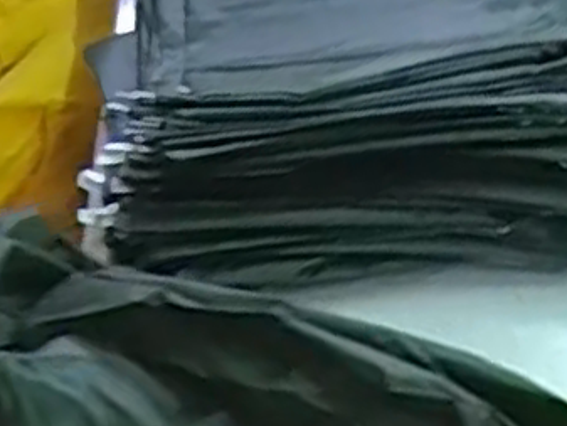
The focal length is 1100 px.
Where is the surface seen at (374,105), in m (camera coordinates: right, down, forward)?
(0.056, -0.067, 0.682)

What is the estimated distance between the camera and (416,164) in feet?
2.16

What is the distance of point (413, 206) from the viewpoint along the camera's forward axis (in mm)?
655

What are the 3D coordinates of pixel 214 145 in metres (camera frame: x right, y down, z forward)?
(-0.042, -0.041, 0.668)

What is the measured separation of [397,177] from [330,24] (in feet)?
0.70

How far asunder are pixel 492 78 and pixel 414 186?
84 millimetres

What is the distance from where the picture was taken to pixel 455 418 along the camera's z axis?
1.590 ft

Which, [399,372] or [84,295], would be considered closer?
[399,372]

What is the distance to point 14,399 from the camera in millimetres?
538

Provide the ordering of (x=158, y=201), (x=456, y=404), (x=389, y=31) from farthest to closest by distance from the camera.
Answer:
(x=389, y=31)
(x=158, y=201)
(x=456, y=404)

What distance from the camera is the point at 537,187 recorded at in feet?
2.11

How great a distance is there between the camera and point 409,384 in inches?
19.31

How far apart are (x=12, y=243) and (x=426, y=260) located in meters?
0.24

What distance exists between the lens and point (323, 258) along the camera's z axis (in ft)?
2.13

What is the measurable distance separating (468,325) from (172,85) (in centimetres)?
26.1

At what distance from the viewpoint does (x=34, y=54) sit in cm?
123.3

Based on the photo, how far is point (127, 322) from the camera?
1.844 ft

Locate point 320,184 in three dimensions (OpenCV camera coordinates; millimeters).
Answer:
(22, -17, 659)

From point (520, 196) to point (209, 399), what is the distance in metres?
0.23

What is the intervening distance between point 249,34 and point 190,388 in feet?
1.16

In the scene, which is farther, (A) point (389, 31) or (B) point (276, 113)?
(A) point (389, 31)

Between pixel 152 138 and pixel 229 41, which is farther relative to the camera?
pixel 229 41

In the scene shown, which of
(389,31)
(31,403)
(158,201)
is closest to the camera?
(31,403)
